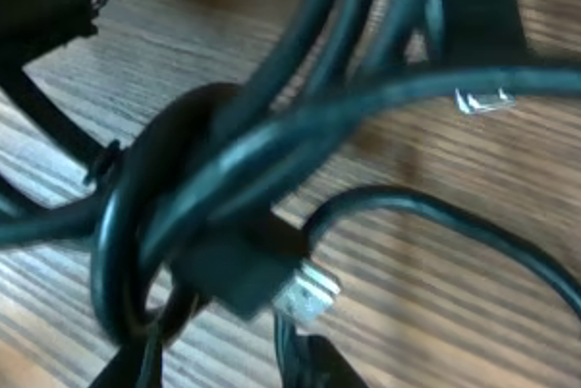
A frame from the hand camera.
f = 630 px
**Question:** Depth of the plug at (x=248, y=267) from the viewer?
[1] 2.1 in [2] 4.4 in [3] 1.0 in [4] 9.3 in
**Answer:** 2

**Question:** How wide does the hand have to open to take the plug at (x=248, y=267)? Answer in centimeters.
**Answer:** 2.0 cm

